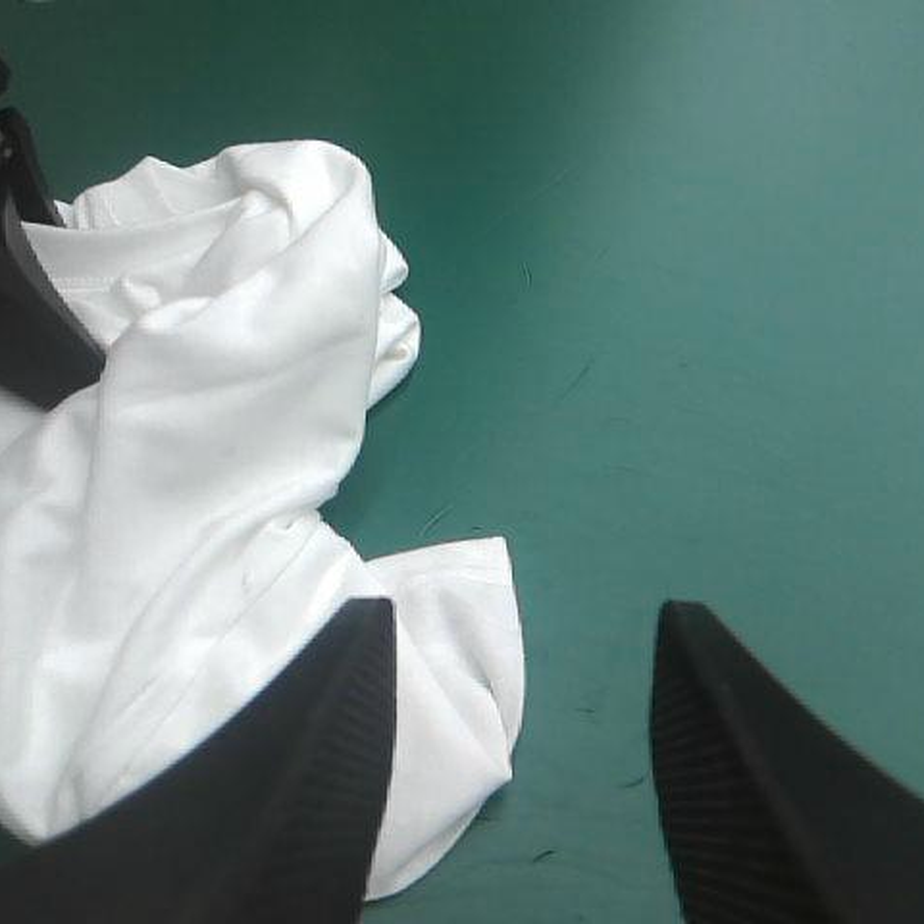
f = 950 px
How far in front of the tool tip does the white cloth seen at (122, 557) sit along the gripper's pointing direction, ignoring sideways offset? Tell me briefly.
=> Looks like 12.7 cm.
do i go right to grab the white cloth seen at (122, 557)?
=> no
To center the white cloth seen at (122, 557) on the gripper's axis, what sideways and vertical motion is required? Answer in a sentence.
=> Move the gripper 10.9 cm left and 5.5 cm down.
